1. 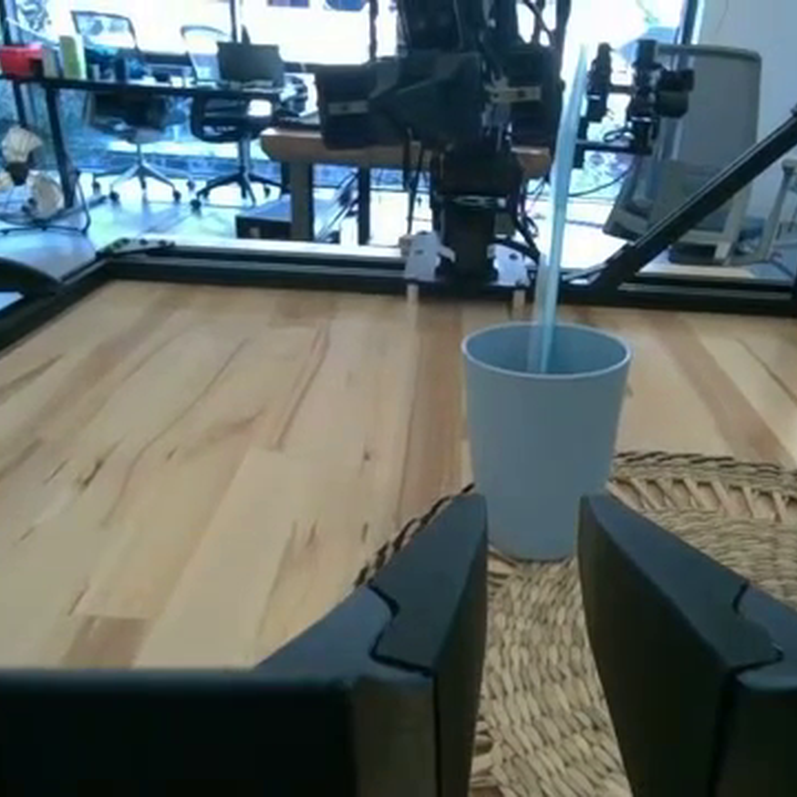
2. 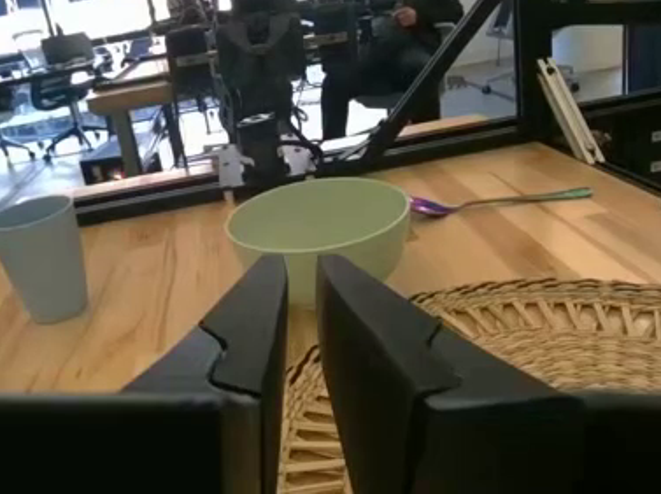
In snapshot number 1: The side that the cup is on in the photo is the right.
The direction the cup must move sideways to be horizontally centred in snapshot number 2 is right.
